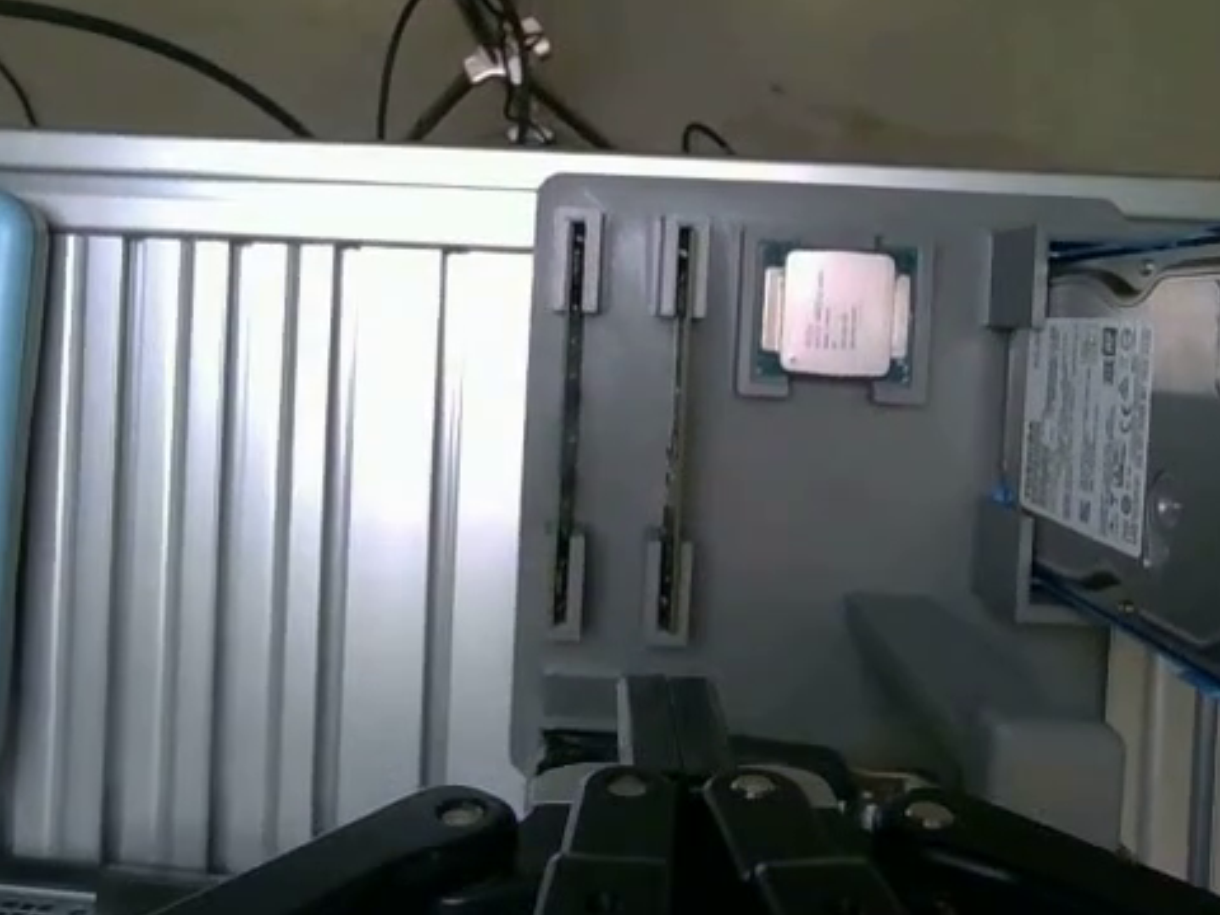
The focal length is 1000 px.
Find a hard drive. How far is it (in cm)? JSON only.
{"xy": [1180, 458], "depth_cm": 23.9}
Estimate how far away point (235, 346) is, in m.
0.368
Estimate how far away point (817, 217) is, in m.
0.351
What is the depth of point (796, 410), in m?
0.353
